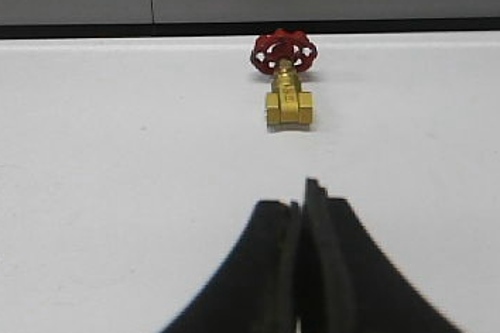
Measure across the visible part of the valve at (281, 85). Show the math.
Real size ~ 7.3 cm
Opposite edges: (279, 125), (285, 32)
Apparent size = sqrt((285 - 279)**2 + (125 - 32)**2) = 93 px
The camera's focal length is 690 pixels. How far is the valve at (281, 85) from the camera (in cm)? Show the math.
Distance = focal length * real size / apparent size = 690 * 7.3 / 93 = 54.2 cm
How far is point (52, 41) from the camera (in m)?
0.58
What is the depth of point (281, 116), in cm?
50.1
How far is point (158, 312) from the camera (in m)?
0.39
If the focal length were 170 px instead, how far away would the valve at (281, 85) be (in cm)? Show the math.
Distance = focal length * real size / apparent size = 170 * 7.3 / 93 = 13.3 cm
